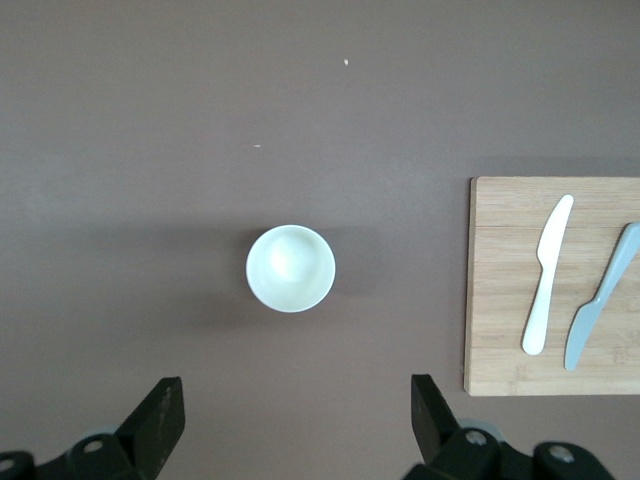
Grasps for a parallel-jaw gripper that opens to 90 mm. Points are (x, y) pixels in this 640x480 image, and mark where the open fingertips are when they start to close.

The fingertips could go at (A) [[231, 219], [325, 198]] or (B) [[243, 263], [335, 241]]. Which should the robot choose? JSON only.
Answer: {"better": "B", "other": "slips"}

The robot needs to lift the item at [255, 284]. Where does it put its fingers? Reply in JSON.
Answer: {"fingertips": [[244, 271], [332, 238]]}

